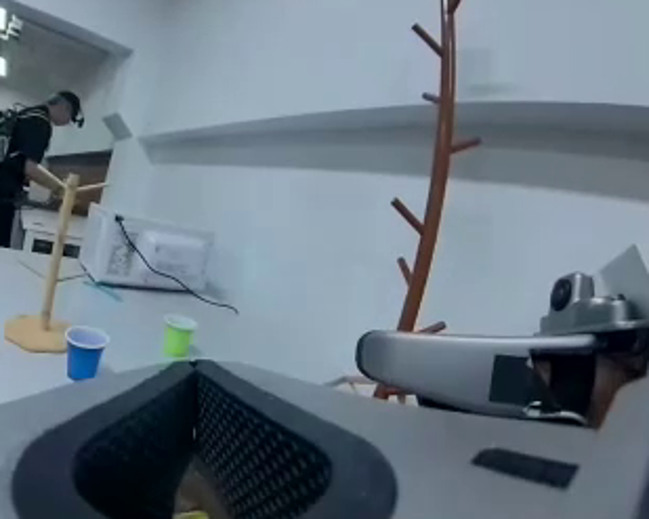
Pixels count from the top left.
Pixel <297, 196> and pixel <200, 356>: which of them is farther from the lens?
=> Pixel <297, 196> is farther.
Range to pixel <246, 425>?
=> That's 3.4 inches.
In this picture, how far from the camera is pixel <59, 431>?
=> The camera is 2.1 inches from pixel <59, 431>.
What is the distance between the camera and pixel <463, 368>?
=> The camera is 5.0 inches from pixel <463, 368>.
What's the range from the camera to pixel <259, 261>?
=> It's roughly 50.1 inches from the lens.
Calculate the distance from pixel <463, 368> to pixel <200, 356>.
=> Roughly 26.4 inches.
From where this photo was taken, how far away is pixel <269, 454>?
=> Depth: 3.2 inches.
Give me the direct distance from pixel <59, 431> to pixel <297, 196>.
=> Approximately 46.7 inches.
